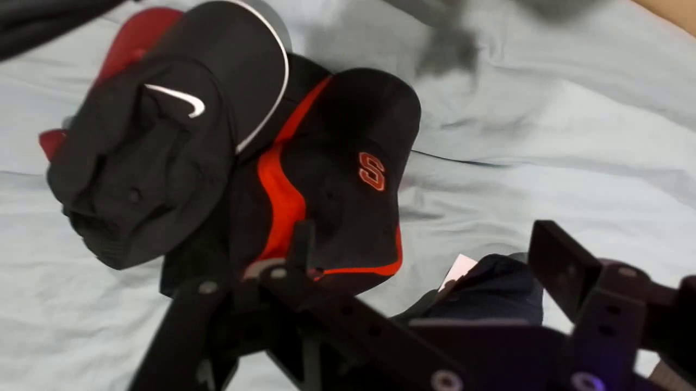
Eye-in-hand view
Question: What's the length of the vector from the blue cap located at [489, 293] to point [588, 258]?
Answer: 37.6 cm

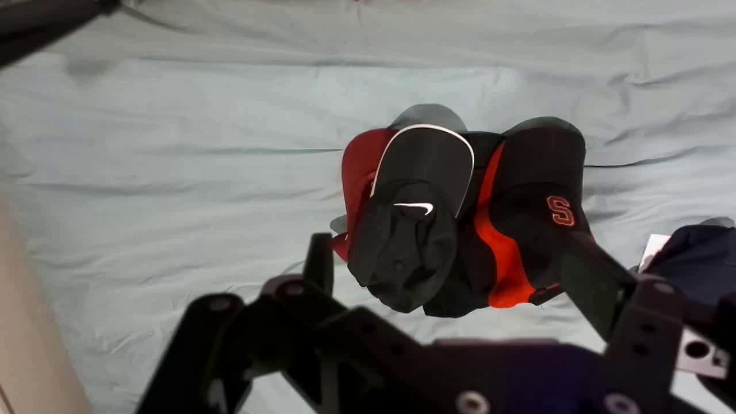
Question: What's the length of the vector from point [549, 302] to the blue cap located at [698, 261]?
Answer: 21.0 cm

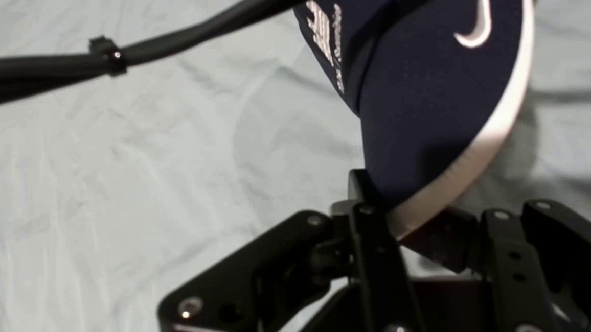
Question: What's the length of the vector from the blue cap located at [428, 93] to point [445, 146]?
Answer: 2.0 cm

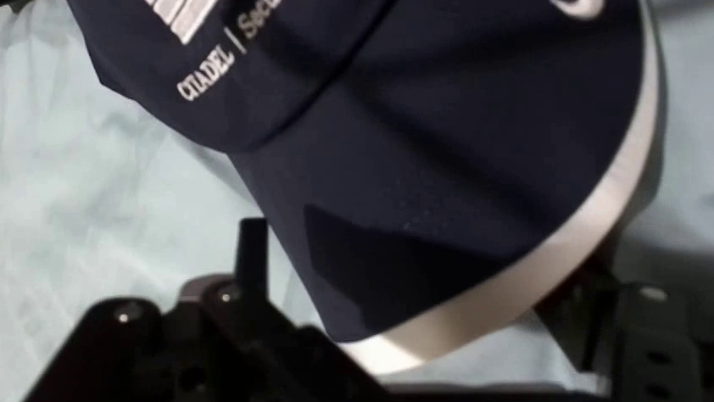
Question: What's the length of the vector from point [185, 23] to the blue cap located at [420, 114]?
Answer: 7.0 cm

